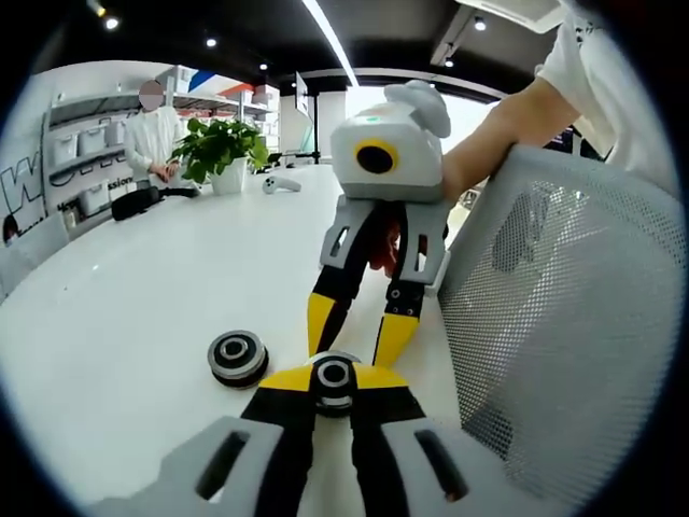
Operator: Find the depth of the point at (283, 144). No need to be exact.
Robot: Roughly 4937 mm
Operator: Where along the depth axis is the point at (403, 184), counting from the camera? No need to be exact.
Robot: Roughly 137 mm
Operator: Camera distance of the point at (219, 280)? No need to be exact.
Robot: Roughly 242 mm
